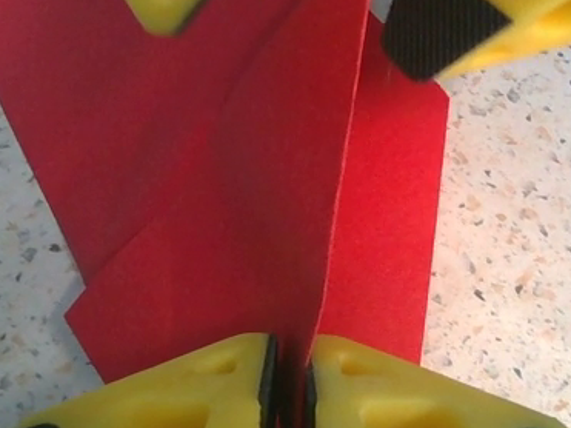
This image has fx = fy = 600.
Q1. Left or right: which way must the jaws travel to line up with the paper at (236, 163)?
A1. To bring the tool in line with the paper at (236, 163), nudge it left.

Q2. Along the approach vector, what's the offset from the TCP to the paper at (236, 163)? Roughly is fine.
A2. In the pointing direction, the distance still to close between the jaws and the paper at (236, 163) is 2 inches.

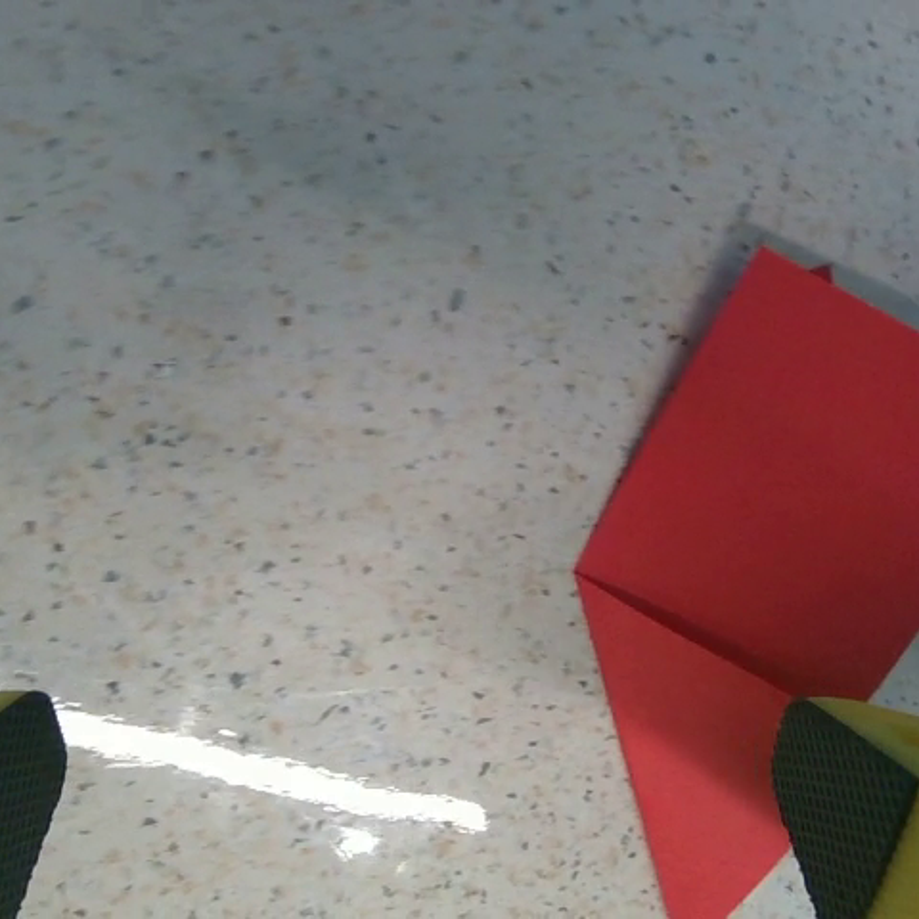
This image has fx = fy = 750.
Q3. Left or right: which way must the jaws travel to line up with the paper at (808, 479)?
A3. To bring the tool in line with the paper at (808, 479), nudge it right.

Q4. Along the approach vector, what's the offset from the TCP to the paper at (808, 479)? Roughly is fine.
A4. In the pointing direction, the distance still to close between the jaws and the paper at (808, 479) is 4 inches.

